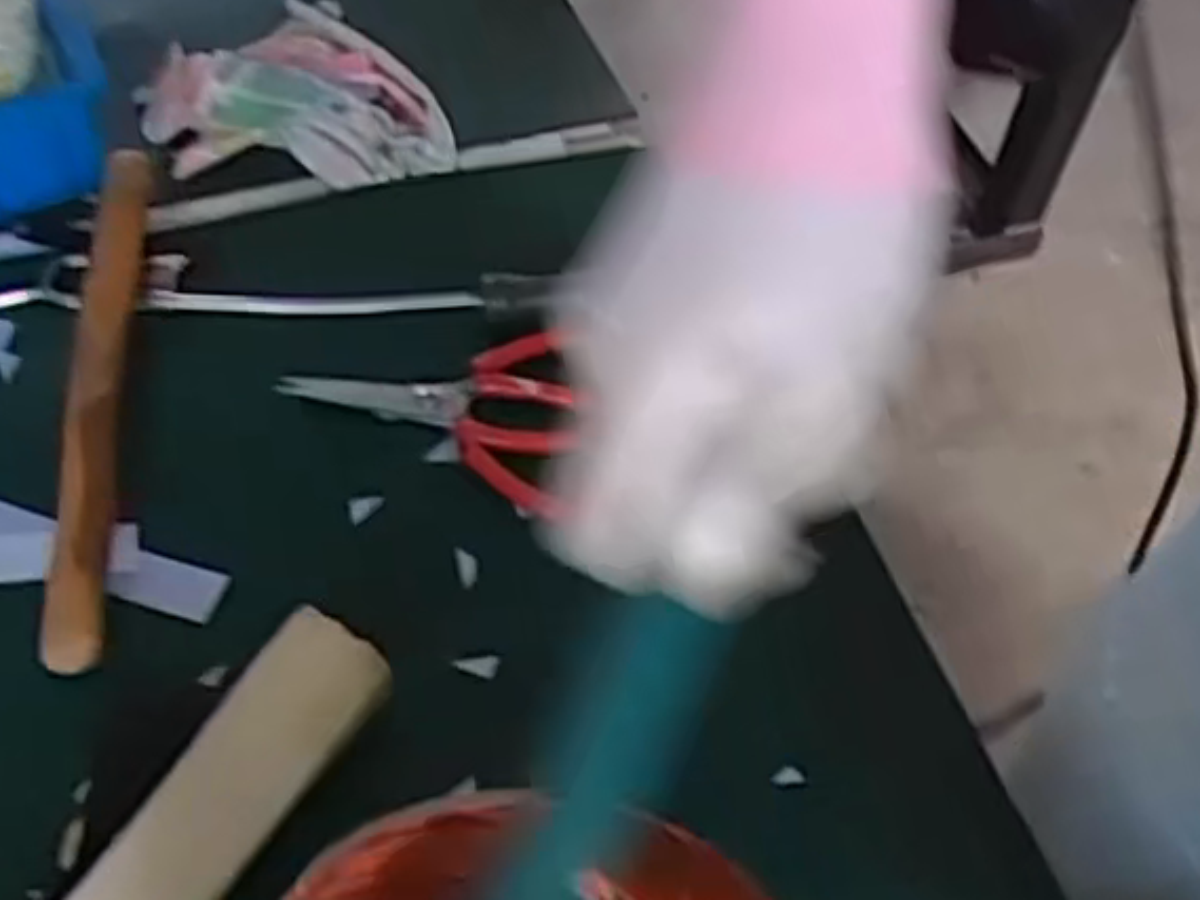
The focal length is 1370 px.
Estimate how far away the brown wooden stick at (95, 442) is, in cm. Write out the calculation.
Edge pixels: (124, 149), (66, 674)
Real size ≈ 20.9 cm
Apparent size = sqrt((124 - 66)^2 + (674 - 149)^2) = 528 px
Depth = focal length * real size / apparent size = 1370 * 20.9 / 528 = 54.2 cm
